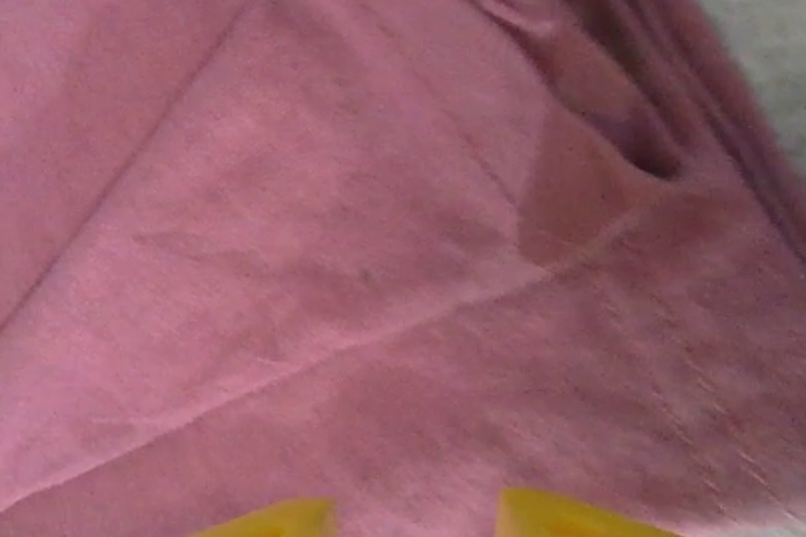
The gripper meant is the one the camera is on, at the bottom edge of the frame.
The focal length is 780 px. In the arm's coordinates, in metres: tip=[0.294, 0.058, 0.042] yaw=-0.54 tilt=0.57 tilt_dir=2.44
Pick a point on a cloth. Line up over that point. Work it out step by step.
Cloth: at (266, 124)
Going straight down, the gripper lands at: (515, 415)
Offset right in the image ≈ -0.042 m
Offset up in the image ≈ 0.040 m
Image right, in the arm's axes = (cos(yaw), sin(yaw)) = (cos(-0.54), sin(-0.54)) = (0.858, -0.514)
Image up, in the arm's axes = (-sin(yaw), cos(yaw)) = (0.514, 0.858)
Move = offset right × image right + offset up × image up = -0.042 × (0.858, -0.514) + 0.040 × (0.514, 0.858) = (-0.015, 0.056) m
New position = tip + move = (0.294, 0.058) + (-0.015, 0.056) = (0.279, 0.114) m
Length of the move = √((-0.015)² + 0.056²) = 0.058 m
Already lined up (within 0.02 m)? 0.058 ≥ 0.02, so no
